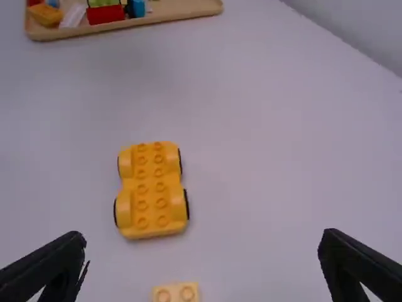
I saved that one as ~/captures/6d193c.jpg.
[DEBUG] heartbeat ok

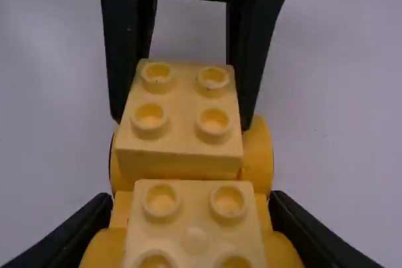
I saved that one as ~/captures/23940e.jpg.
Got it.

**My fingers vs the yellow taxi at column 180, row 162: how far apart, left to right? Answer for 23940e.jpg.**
3 millimetres to the left.

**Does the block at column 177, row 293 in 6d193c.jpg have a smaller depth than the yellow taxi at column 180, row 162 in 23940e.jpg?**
No.

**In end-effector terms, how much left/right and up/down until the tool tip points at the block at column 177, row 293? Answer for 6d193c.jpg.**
18 millimetres to the left and 88 millimetres down.

